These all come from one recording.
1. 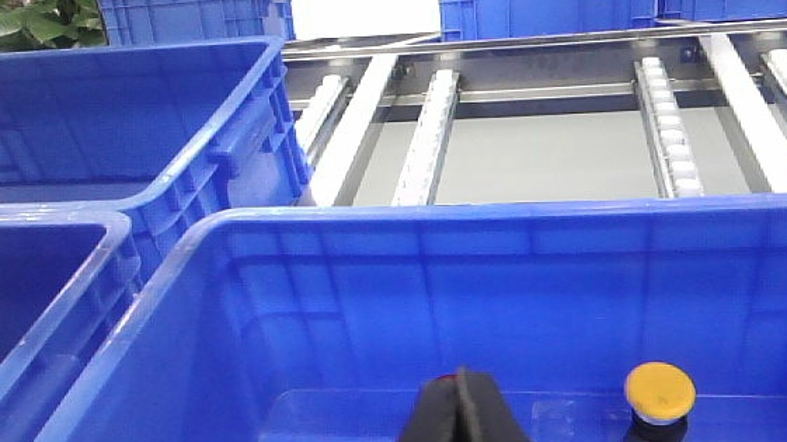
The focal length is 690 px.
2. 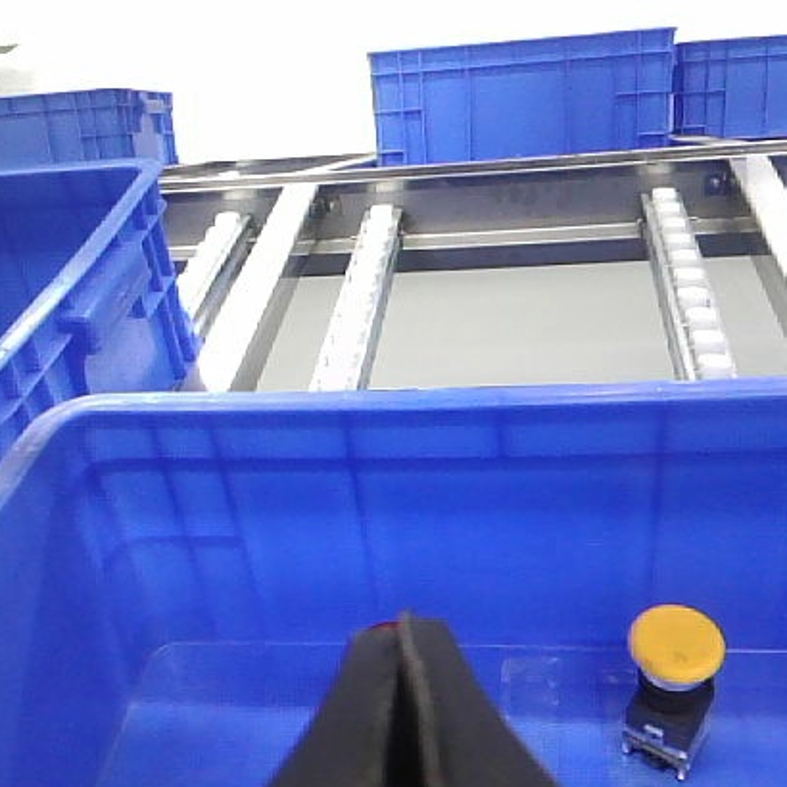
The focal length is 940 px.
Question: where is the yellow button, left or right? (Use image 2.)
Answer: right

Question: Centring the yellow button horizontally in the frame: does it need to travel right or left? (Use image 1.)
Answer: left

